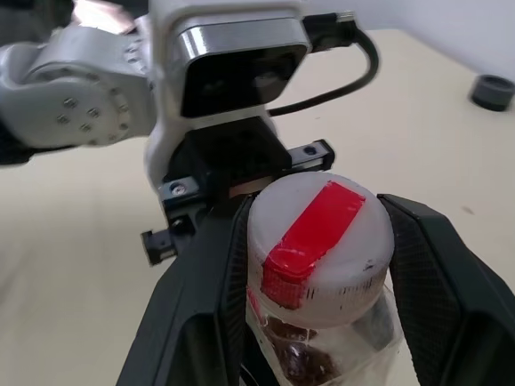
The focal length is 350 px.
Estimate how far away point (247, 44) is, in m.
0.108
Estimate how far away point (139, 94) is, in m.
0.194
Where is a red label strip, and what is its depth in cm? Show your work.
Location: (318, 228)
Edge pixels: (272, 299), (342, 186)
Apparent size = sqrt((342 - 272)^2 + (299 - 186)^2) = 133 px
Actual size ≈ 3.4 cm
Distance = focal length * actual size / apparent size = 350 * 3.4 / 133 = 8.9 cm
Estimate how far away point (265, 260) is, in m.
0.082
